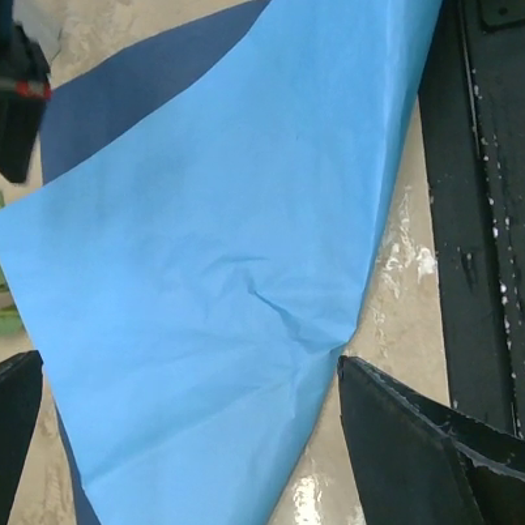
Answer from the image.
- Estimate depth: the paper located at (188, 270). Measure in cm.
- 42.4 cm or so.
